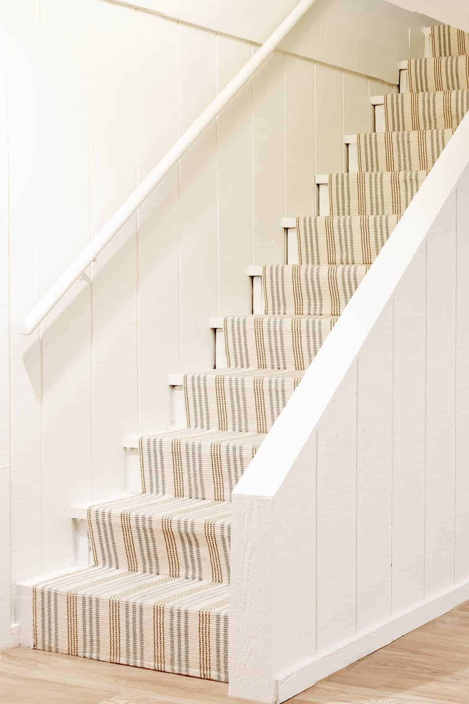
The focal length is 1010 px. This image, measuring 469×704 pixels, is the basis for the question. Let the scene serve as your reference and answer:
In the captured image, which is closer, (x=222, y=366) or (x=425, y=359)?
(x=425, y=359)

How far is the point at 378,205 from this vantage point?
13.4 ft

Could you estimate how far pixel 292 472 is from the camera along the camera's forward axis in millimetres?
2343

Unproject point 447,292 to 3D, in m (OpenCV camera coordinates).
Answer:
(0.67, -0.19, 3.15)

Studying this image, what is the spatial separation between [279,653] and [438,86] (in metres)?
2.99

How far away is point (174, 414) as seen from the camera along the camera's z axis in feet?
11.4

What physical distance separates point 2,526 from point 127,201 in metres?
1.05

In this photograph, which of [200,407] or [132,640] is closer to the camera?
[132,640]

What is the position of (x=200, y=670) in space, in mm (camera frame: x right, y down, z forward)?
(-85, 797, 2522)

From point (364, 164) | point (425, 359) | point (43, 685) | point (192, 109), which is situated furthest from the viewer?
point (364, 164)

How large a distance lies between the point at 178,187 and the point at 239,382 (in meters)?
0.72

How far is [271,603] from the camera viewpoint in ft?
7.48

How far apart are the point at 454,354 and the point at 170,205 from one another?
1081 millimetres

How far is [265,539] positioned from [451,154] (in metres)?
1.55

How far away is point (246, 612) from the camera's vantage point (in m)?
2.31

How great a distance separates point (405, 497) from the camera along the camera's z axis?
290 centimetres

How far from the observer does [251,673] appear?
2.33 meters

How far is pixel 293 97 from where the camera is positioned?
4032 millimetres

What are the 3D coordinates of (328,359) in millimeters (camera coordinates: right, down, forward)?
(243, 20, 2622)

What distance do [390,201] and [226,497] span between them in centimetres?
158

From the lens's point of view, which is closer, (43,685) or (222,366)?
(43,685)

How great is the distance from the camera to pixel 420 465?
300 cm

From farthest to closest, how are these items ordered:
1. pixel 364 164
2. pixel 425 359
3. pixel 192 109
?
pixel 364 164, pixel 192 109, pixel 425 359
